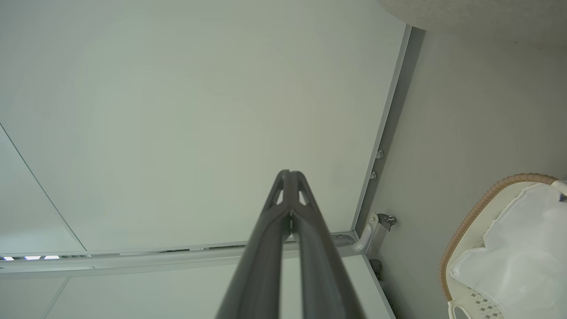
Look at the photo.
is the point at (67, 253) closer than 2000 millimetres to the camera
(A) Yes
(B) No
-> A
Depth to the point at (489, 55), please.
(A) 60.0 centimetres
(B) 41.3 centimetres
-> B
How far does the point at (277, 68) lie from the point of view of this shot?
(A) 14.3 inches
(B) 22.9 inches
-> B
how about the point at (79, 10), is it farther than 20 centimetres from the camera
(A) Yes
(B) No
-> A
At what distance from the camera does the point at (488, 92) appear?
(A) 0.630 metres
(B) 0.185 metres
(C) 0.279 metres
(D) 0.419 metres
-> D
